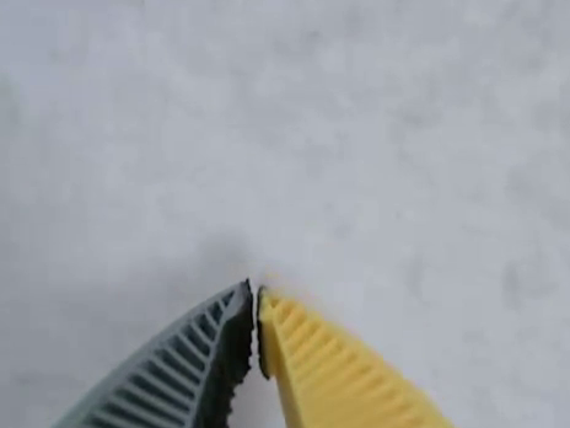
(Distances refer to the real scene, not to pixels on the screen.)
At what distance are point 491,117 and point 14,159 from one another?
128mm

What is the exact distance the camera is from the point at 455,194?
138 millimetres

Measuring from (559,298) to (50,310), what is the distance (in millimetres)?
128

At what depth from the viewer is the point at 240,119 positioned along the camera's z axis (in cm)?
14.7

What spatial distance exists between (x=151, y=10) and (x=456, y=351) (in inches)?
4.73

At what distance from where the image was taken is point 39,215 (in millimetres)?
151

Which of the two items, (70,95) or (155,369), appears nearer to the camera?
(155,369)

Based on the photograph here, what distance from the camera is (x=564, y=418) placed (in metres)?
0.13

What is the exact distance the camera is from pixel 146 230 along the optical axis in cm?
14.7

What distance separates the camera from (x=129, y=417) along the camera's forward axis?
0.09 m

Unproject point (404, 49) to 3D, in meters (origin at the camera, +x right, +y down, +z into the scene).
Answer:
(0.031, -0.043, 0.143)

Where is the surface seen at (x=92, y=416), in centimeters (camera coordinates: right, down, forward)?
(-3.1, 3.2, 9.0)

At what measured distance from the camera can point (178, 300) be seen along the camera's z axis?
5.67 inches

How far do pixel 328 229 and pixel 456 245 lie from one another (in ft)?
0.10

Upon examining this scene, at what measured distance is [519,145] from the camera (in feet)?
0.45

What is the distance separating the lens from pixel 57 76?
0.15 meters

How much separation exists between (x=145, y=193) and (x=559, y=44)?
0.370 ft

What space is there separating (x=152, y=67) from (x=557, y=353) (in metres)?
0.13

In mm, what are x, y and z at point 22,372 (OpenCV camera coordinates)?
(-69, 41, 147)

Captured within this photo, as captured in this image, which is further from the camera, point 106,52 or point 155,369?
point 106,52
